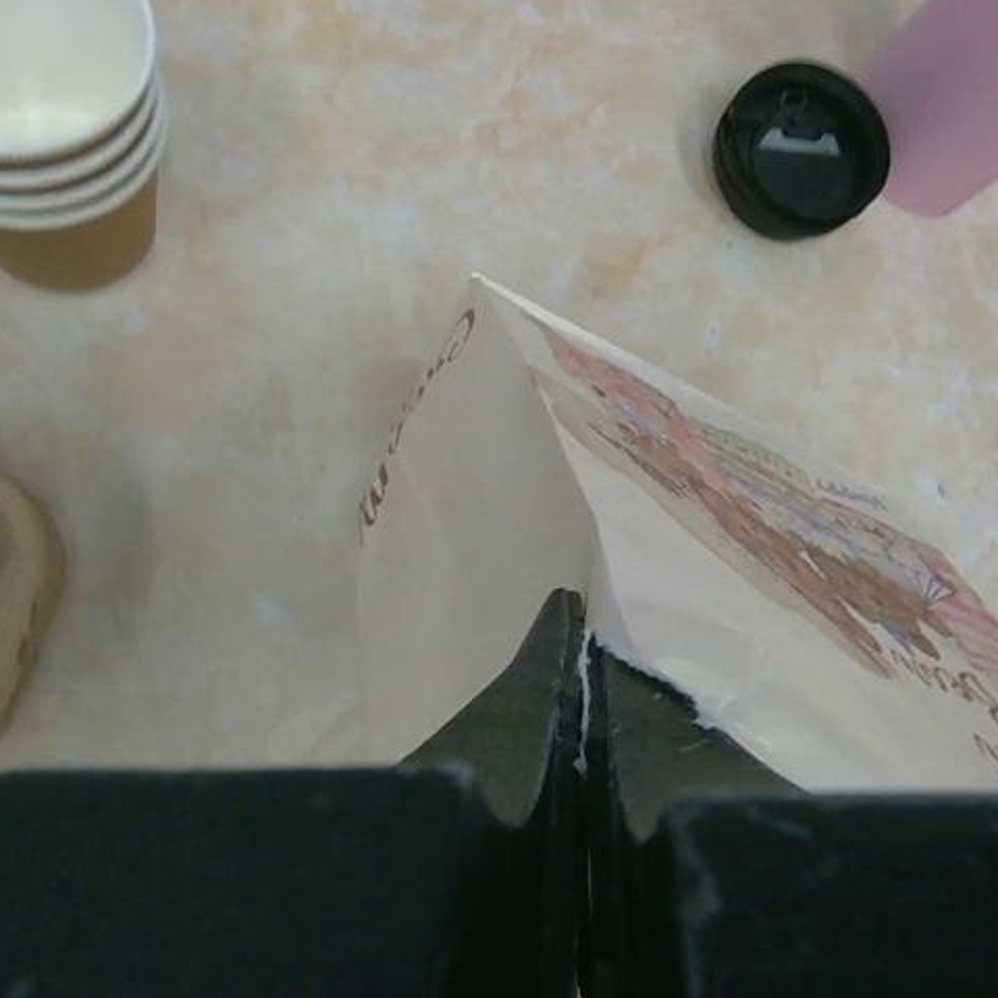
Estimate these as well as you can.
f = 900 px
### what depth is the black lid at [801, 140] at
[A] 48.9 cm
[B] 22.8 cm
[A] 48.9 cm

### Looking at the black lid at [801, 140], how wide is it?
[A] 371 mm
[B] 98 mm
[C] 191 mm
[B] 98 mm

